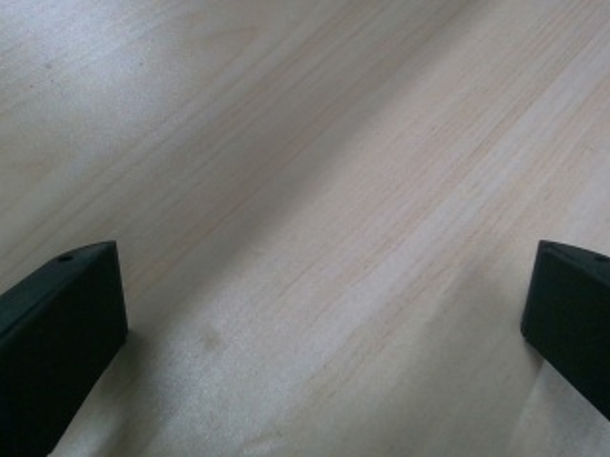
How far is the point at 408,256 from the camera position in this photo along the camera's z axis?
0.421ft

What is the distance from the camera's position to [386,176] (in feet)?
0.47

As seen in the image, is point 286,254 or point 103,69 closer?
point 286,254

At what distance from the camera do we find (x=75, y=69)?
0.525 feet

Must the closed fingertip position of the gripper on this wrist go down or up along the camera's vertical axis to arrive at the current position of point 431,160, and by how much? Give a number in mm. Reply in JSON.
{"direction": "up", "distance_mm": 31}

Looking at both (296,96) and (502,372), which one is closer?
(502,372)

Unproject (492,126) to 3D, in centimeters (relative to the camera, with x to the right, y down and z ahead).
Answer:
(6.8, -3.7, 15.5)

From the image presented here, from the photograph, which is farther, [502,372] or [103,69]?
[103,69]

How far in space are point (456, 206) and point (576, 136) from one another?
5.8cm

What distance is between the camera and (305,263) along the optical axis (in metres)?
0.13

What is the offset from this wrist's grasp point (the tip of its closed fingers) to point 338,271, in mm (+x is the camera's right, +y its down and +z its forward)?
(7, 5, 11)

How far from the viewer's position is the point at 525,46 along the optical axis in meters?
0.18

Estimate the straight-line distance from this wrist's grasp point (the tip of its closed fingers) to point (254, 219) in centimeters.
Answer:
2.8

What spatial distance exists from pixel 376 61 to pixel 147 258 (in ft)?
0.39

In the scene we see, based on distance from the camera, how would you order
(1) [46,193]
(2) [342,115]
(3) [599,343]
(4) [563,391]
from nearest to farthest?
(3) [599,343] → (4) [563,391] → (1) [46,193] → (2) [342,115]

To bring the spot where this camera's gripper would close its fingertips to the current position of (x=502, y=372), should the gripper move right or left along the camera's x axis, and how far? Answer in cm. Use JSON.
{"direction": "right", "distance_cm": 5.0}

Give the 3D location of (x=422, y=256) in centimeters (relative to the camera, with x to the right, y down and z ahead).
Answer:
(3.6, 0.8, 12.9)

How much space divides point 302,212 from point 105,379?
0.240 ft

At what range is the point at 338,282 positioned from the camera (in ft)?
0.41

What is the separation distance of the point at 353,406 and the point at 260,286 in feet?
0.14

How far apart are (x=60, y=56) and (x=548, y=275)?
0.19m

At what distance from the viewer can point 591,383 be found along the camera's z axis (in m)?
0.08

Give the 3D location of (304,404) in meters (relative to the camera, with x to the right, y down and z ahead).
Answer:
(0.000, 0.046, 0.107)

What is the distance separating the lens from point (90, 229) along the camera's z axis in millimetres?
127

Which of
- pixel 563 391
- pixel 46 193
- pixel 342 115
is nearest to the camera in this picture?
pixel 563 391

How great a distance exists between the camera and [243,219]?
0.13 metres

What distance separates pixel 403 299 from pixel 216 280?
2.16 inches
